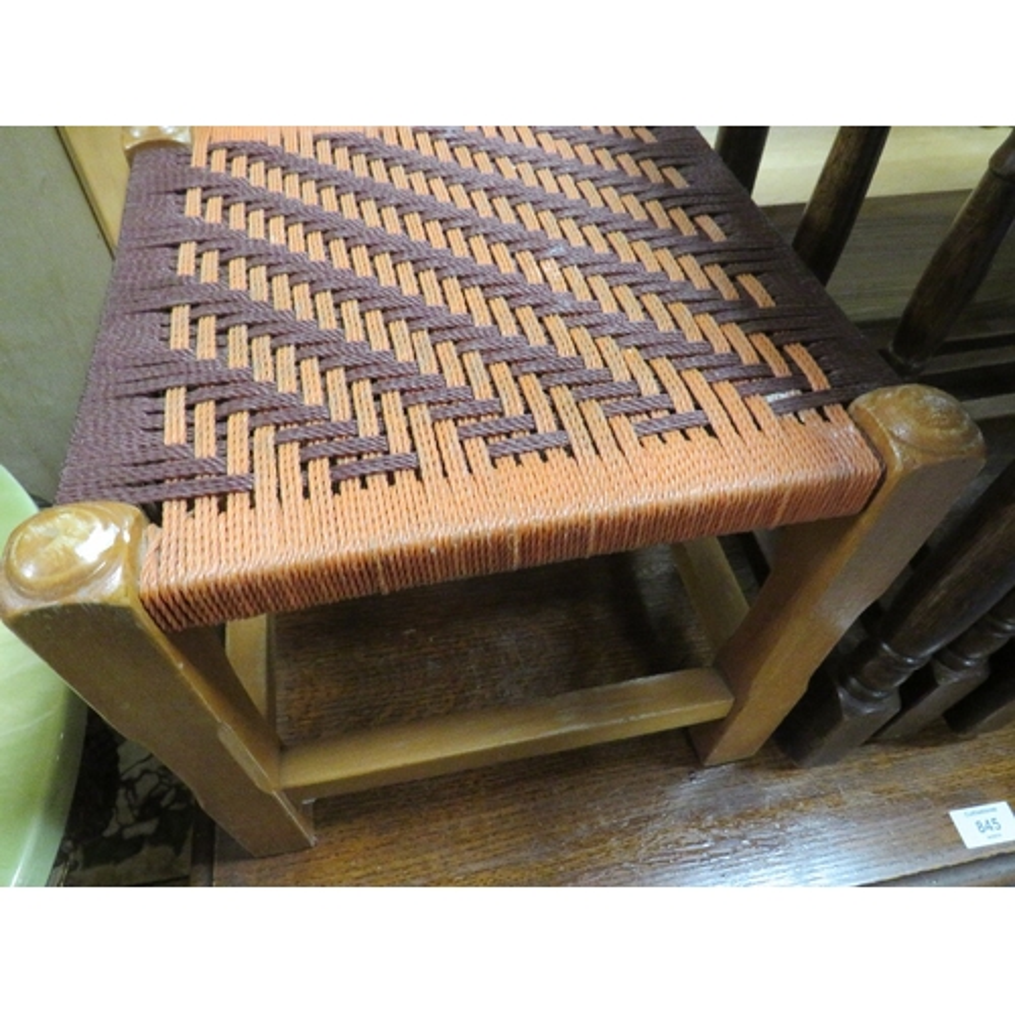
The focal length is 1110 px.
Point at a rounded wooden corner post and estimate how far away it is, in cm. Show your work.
Pixel: (841, 563)
Endpoints: (703, 762), (955, 400)
Size in pixels = sqrt((955 - 703)^2 + (762 - 400)^2) = 441 px
True size ≈ 21.0 cm
Distance = focal length * true size / size in pixels = 1110 * 21.0 / 441 = 52.9 cm
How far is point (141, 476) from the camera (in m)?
0.46
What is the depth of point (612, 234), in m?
0.57
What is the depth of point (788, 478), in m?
0.47
